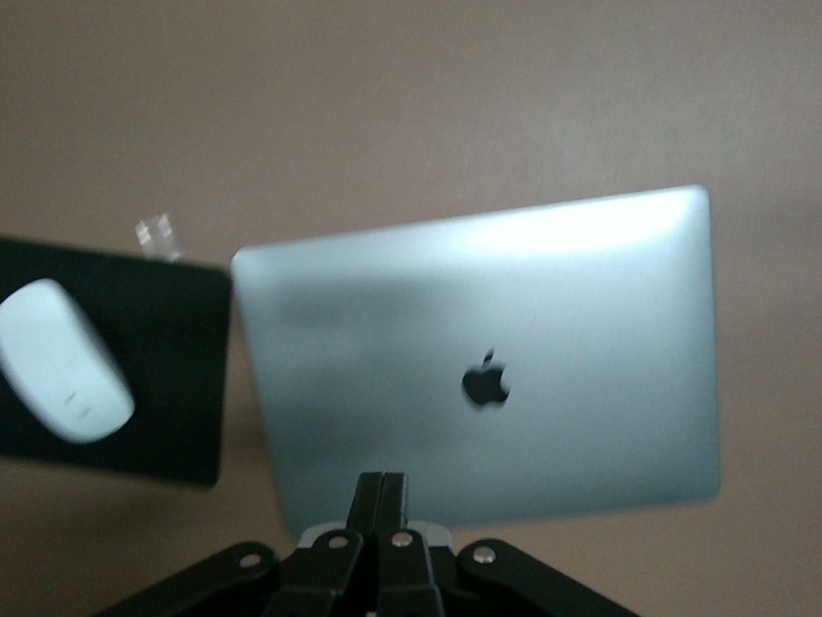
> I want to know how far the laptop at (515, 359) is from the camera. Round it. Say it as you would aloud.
Thirty-three centimetres.
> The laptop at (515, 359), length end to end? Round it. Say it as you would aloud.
Thirty centimetres.
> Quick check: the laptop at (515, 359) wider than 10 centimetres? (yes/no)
Yes.
